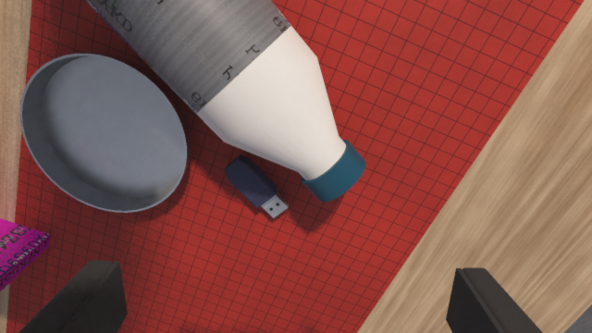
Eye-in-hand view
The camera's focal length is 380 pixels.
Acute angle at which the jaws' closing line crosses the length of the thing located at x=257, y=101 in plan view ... 47°
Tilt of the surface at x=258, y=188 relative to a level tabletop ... 0°
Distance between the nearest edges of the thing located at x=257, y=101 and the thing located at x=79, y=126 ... 1.6 cm
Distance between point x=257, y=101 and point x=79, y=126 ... 12.8 cm
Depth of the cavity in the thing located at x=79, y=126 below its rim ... 1.2 cm
